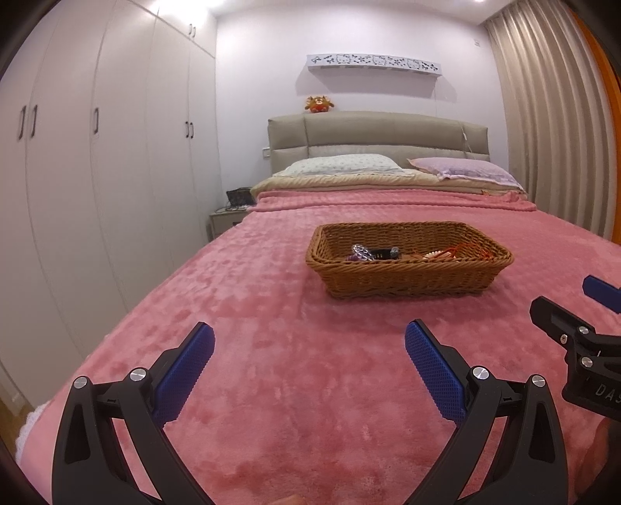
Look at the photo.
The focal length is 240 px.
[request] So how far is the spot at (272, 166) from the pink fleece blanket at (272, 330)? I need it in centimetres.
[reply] 167.8
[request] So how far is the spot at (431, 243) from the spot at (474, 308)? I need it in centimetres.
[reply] 18.2
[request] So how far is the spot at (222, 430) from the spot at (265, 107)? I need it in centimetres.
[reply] 214.1
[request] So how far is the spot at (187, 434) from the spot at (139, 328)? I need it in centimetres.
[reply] 18.6
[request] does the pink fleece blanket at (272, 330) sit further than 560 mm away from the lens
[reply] No
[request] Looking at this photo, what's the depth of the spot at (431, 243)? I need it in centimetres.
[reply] 40.2
